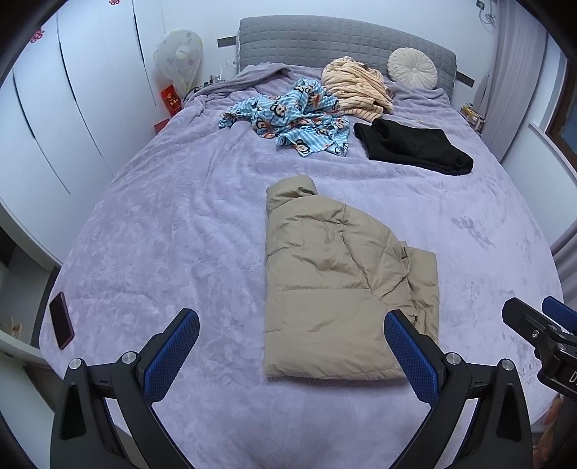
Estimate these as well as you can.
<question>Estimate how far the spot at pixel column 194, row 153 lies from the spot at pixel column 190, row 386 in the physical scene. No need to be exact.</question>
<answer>About 25 inches, straight-line.</answer>
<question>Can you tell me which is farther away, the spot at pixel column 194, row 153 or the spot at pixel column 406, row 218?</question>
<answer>The farther one is the spot at pixel column 194, row 153.</answer>
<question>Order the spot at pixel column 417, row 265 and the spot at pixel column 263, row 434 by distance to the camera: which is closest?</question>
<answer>The spot at pixel column 263, row 434 is the nearer one.</answer>
